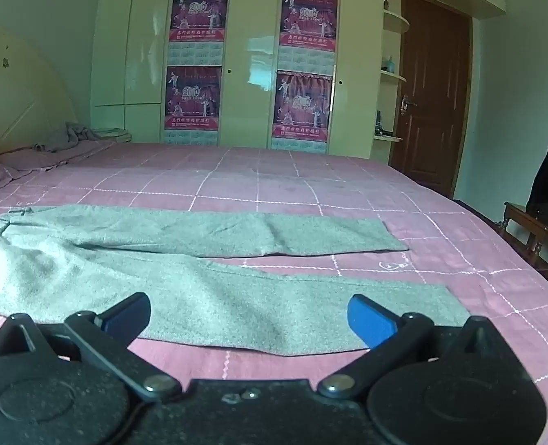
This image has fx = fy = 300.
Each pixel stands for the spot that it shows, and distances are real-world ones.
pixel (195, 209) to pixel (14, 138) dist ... 1.205 m
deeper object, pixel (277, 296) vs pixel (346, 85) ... pixel (346, 85)
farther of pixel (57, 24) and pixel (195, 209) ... pixel (57, 24)
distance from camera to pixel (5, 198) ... 0.620 m
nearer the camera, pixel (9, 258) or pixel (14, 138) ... pixel (9, 258)
